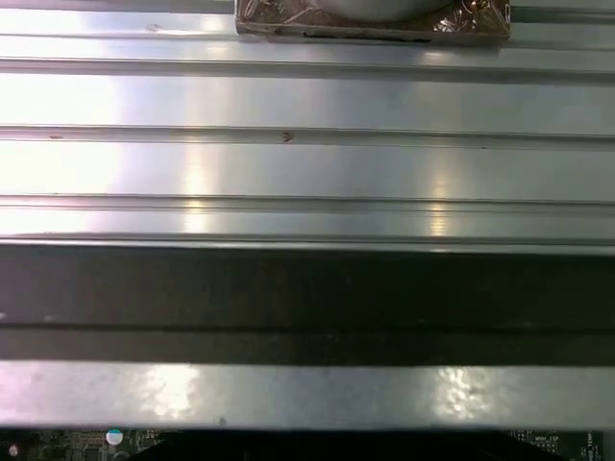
distance camera to the ribbed metal table located at [307, 162] = 21.8 centimeters
the point at [34, 83] camera distance = 21.4 centimeters
the point at [217, 180] z distance from camera = 21.6 centimeters
camera range to the point at [200, 45] = 22.0 centimeters
straight-line distance the point at [461, 175] to the point at [34, 83] = 25.0 centimeters
